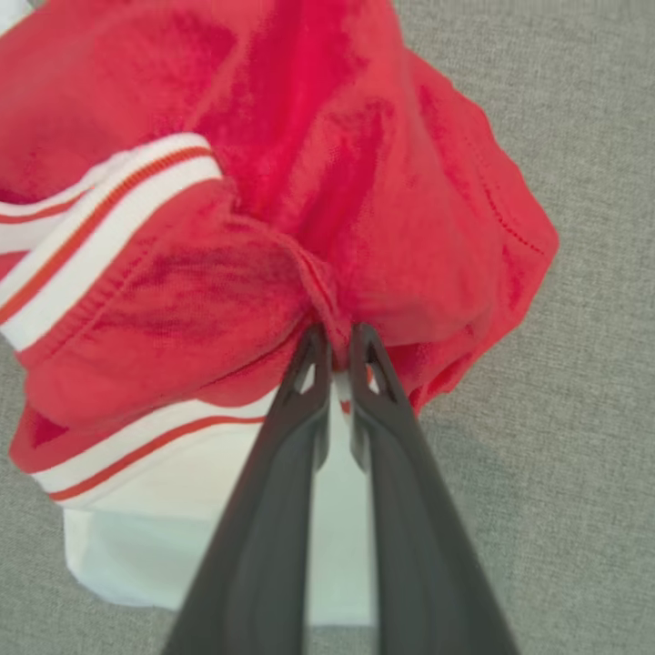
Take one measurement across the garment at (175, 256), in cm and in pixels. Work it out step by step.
Actual span ~ 15.0 cm
Endpoints: (24, 365), (434, 70)
Span in the image = sqrt((434 - 24)**2 + (365 - 70)**2) = 505 px
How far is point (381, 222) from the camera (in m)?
0.11
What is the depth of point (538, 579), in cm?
16.0
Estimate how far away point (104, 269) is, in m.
0.11
